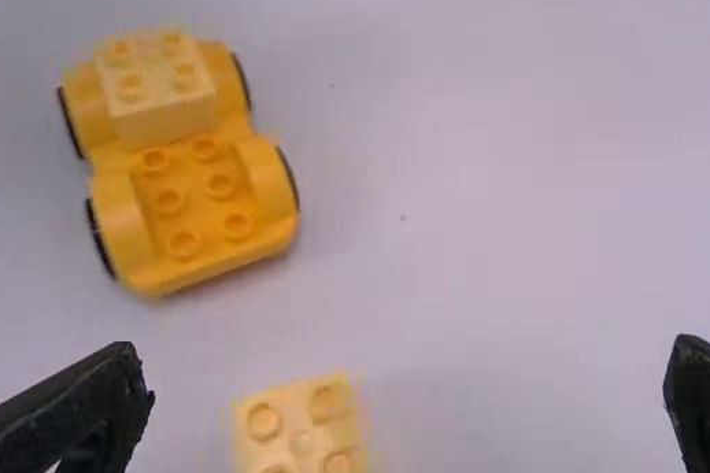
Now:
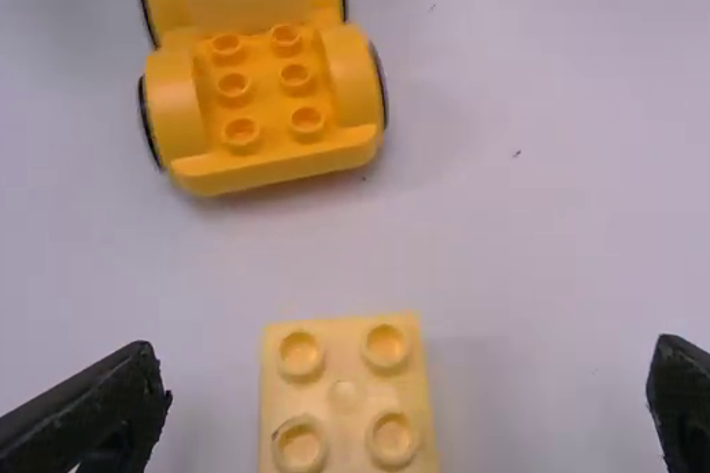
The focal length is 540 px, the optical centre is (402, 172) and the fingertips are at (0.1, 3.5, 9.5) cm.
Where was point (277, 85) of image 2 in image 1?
[205, 195]
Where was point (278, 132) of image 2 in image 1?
[214, 236]
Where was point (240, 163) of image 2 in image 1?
[187, 268]
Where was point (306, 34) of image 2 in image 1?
[222, 143]
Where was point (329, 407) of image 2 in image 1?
[291, 455]
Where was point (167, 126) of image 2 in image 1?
[121, 246]
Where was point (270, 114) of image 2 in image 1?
[205, 222]
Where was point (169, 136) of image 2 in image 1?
[123, 254]
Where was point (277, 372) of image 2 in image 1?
[248, 436]
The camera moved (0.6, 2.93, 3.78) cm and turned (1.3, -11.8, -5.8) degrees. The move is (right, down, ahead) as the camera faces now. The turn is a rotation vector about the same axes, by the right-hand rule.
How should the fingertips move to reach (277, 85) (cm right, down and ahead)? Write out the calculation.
Same point in image 1: (205, 195)
Lens distortion: small
Without the rotation = (205, 195) rotated by (-1.3, 11.8, 5.8) degrees = (322, 192)
Disparity in y = 192 - 85 = 107 px
Pixels from centre = 192 - 172 = 20 px
Depth = (focal length * move down - pixels from centre * move ahead) / disparity = (540 * 2.93 - 20 * 3.78) / 107 = (1582.2 - 75.6) / 107 = 1506.6 / 107 = 14.1 cm
Right of the camera = (x - centre x) * depth / focal length = (277 - 402) * 14.1 / 540 = -3.3 cm
Down from the camera = (y - centre y) * depth / focal length = (85 - 172) * 14.1 / 540 = -2.3 cm
From the fingertips = (right, down, depth) - fingertips = (-3.3, -2.3, 14.1) - (0.1, 3.5, 9.5) = (-3.4, -5.8, 4.6) cm
Between the fingers? no
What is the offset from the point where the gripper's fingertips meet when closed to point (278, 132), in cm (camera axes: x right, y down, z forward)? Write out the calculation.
Same point in image 1: (214, 236)
Lens distortion: small
Without the rotation = (214, 236) rotated by (-1.3, 11.8, 5.8) degrees = (326, 232)
Disparity in y = 232 - 132 = 100 px
Pixels from centre = 232 - 172 = 60 px
Depth = (focal length * move down - pixels from centre * move ahead) / disparity = (540 * 2.93 - 60 * 3.78) / 100 = (1582.2 - 226.8) / 100 = 1355.4 / 100 = 13.6 cm
Right of the camera = (x - centre x) * depth / focal length = (278 - 402) * 13.6 / 540 = -3.1 cm
Down from the camera = (y - centre y) * depth / focal length = (132 - 172) * 13.6 / 540 = -1.0 cm
From the fingertips = (right, down, depth) - fingertips = (-3.1, -1.0, 13.6) - (0.1, 3.5, 9.5) = (-3.2, -4.5, 4.1) cm
Between the fingers? no
